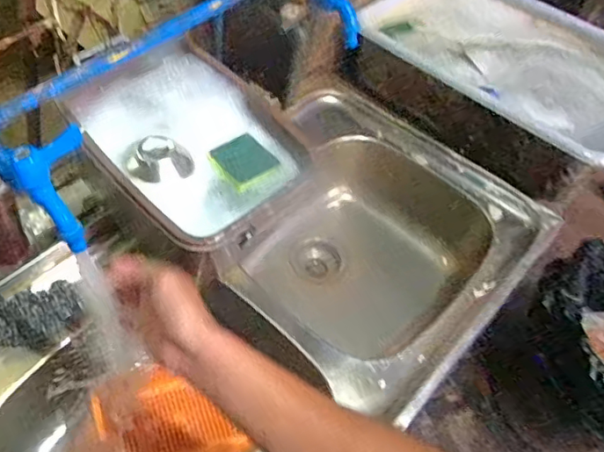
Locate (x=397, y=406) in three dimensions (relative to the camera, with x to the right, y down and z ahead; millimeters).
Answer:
(114, 227, 730)

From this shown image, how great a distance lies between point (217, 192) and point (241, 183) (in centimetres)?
3.6

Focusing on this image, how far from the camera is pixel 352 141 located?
102.8 cm

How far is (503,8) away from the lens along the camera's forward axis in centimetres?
116.6

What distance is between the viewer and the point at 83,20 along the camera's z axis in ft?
2.383

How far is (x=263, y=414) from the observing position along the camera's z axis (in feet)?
1.587

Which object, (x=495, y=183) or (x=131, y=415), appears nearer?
(x=131, y=415)

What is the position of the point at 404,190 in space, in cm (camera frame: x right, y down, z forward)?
(17.7, -6.8, 102.2)

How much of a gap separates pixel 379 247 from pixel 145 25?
59.9cm

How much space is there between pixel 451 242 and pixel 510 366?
1.657 feet

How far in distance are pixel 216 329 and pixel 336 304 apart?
0.579 meters

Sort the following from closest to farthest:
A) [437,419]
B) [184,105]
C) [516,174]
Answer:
[184,105] < [516,174] < [437,419]

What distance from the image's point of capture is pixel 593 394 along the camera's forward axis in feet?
4.036

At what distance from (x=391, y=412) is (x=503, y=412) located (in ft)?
2.696

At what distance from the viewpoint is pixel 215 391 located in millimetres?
489

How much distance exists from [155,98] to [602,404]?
108.5 centimetres

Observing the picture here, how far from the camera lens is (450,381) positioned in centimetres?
144.9

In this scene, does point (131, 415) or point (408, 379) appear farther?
point (408, 379)

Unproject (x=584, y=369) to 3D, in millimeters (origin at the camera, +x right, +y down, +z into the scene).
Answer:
(552, 283, 1221)

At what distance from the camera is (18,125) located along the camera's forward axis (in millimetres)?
892

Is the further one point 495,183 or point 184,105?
point 495,183

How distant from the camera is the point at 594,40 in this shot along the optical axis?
1.122 m

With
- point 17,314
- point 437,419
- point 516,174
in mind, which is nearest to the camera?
point 17,314
